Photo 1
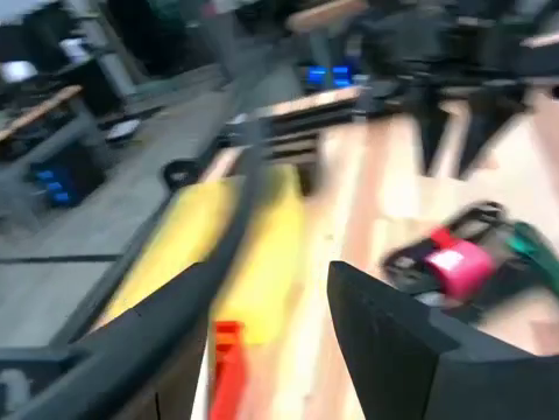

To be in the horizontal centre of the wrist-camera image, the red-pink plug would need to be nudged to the left.
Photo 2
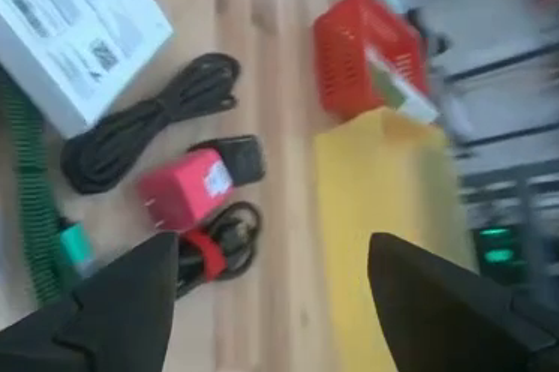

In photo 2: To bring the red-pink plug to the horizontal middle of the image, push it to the right.
